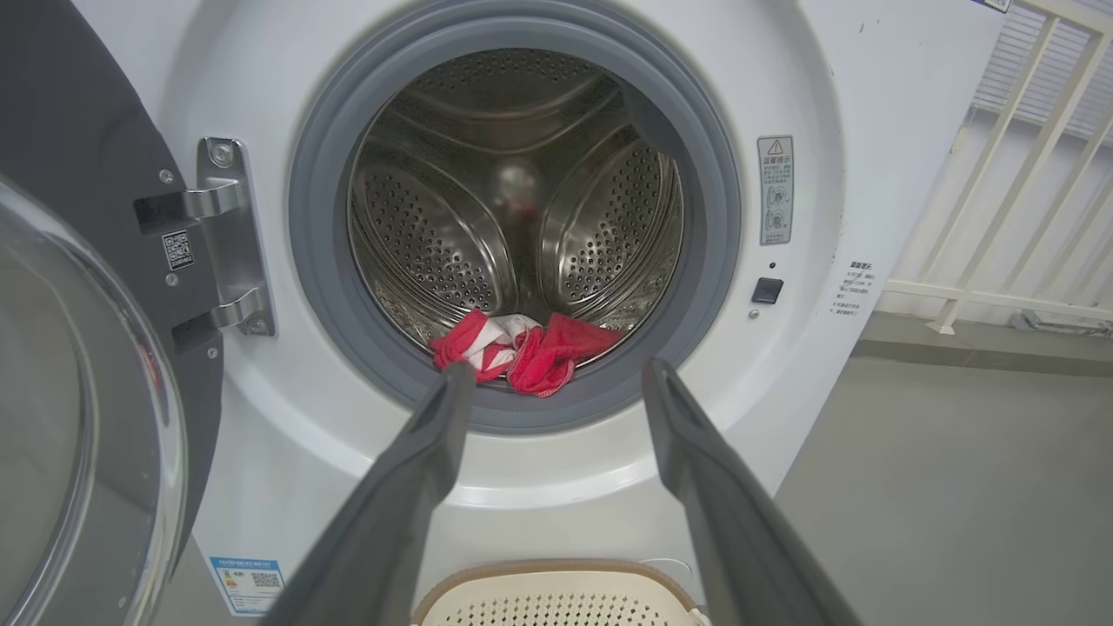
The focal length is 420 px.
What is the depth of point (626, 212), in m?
0.643
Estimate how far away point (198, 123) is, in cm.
25.6
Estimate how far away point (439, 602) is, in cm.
42.4
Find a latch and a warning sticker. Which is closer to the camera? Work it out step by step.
Latch: at (214, 207), depth: about 25.7 cm
Warning sticker: at (775, 146), depth: about 30.5 cm
Compare the depths: 25.7 < 30.5
Closer: latch
